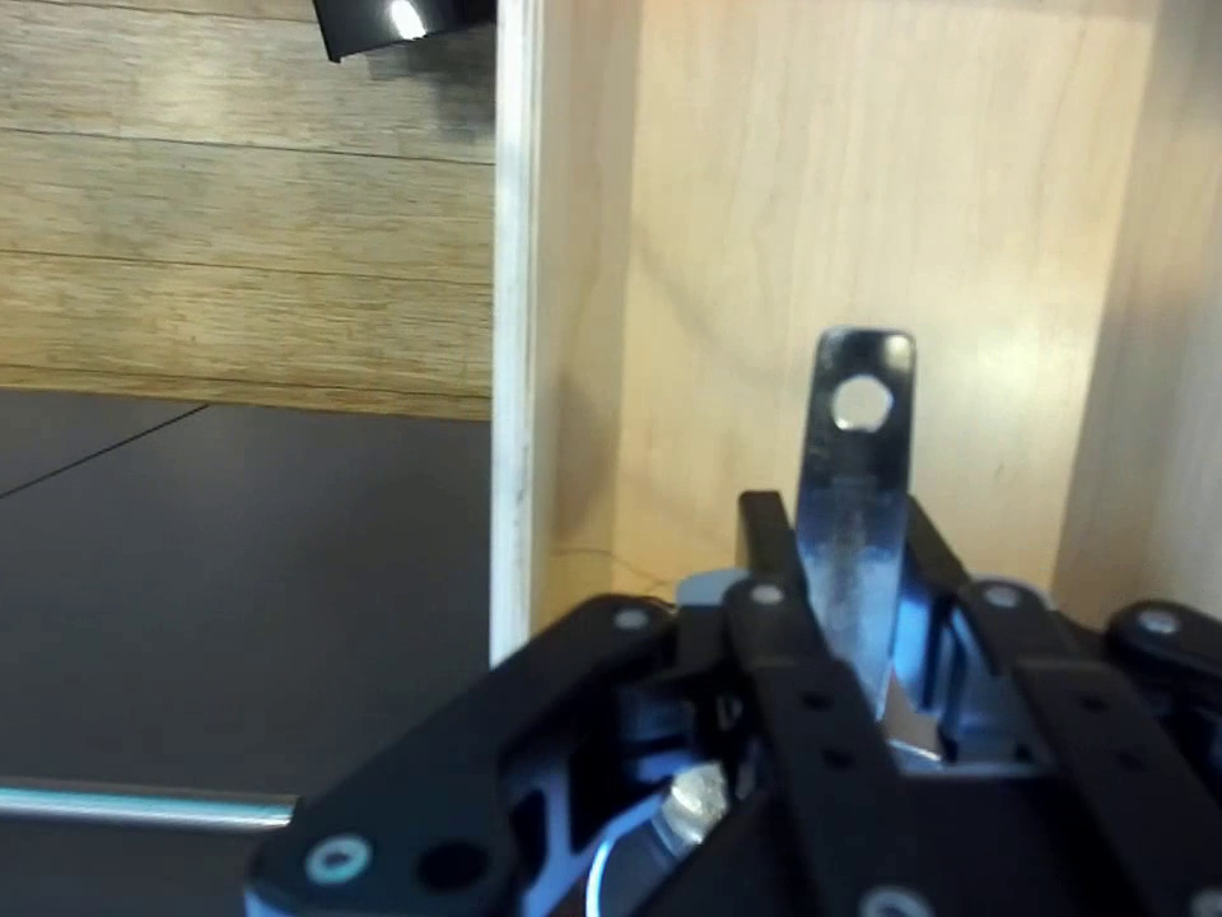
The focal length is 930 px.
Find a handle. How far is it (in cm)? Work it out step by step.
Position in the image: (857, 465)
Edge pixels: (797, 518), (908, 524)
Apparent size = √((908 − 797)² + (524 − 518)²) = 111 px
Real size ≈ 1.8 cm
Distance from the camera = focal length × real size / apparent size = 930 × 1.8 / 111 = 15.1 cm
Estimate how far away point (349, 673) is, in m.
0.489
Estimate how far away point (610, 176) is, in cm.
35.0
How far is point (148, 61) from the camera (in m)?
1.085
